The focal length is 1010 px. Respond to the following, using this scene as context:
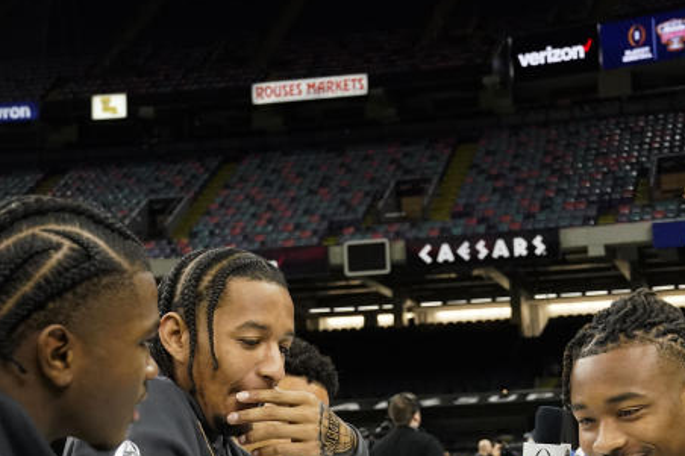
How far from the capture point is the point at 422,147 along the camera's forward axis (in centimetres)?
2880

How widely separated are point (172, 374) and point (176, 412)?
26 centimetres

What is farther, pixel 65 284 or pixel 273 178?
pixel 273 178

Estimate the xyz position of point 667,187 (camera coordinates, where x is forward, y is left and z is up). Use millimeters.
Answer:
(23811, -7787, 992)

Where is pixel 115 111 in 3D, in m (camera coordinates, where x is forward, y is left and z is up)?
(28.11, 5.96, 3.05)

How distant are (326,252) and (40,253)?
21731 mm

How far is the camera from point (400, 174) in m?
27.5

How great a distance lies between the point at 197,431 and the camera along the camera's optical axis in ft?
5.63

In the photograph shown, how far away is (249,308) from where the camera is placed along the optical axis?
194 cm

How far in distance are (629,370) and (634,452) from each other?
16cm

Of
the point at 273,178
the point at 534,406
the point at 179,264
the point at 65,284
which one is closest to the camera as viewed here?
the point at 65,284

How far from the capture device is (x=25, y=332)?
1094mm

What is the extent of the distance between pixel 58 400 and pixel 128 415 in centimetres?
8

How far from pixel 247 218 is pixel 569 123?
9.13 m

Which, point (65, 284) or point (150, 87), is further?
point (150, 87)

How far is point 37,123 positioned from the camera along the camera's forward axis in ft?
98.3

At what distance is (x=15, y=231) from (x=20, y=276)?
6cm

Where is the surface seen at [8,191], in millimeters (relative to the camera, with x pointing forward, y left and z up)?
(29724, 9280, 955)

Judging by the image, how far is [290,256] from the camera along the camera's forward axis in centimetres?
2324

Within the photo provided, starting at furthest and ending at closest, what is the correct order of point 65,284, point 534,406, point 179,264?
1. point 534,406
2. point 179,264
3. point 65,284

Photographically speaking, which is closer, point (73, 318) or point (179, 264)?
point (73, 318)

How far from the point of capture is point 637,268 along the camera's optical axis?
25.7 meters

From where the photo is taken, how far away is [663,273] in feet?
86.3
